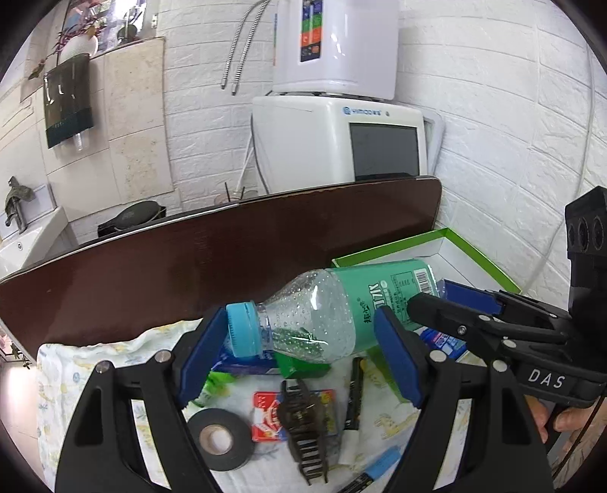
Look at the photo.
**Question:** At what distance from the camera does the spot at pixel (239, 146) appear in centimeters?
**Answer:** 67.9

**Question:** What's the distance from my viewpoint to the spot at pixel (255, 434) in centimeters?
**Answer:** 17.3

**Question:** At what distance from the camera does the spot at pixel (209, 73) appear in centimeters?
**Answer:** 49.2

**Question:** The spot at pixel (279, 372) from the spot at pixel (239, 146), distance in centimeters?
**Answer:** 67.2

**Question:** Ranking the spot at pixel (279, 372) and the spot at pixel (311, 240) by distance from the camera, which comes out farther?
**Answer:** spot at pixel (311, 240)

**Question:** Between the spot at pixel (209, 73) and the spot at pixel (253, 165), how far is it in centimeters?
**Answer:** 34.9

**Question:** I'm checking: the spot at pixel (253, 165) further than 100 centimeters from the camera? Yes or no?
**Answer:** no

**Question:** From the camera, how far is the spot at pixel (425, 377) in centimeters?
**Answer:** 6.0

